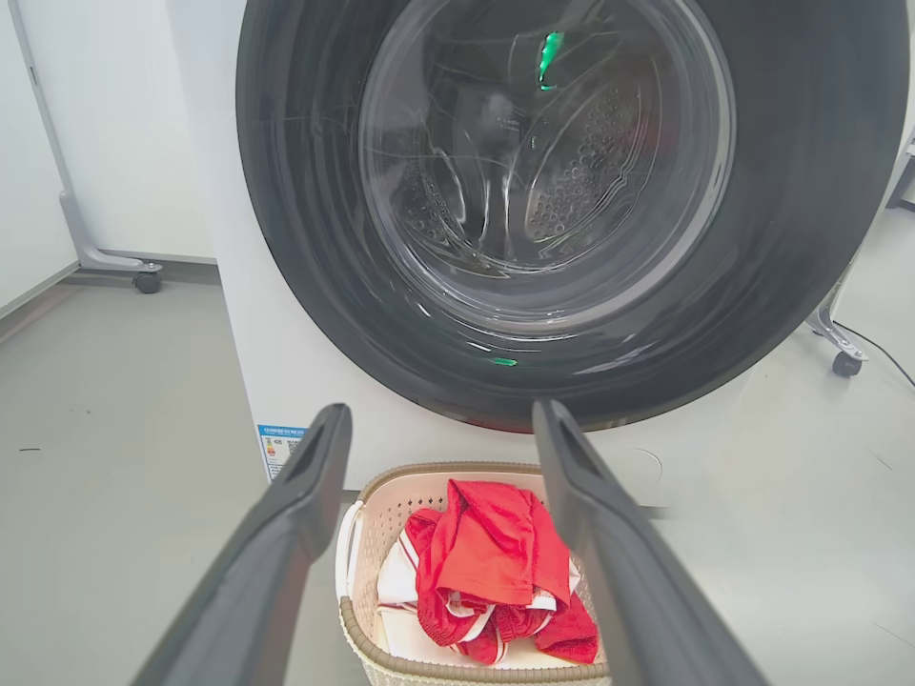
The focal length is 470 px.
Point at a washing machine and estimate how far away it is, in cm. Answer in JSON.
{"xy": [542, 189], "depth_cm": 43.3}
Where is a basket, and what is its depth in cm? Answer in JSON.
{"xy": [407, 489], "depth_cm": 48.9}
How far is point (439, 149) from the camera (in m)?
0.412
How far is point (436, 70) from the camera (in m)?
0.371
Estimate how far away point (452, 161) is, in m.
0.420
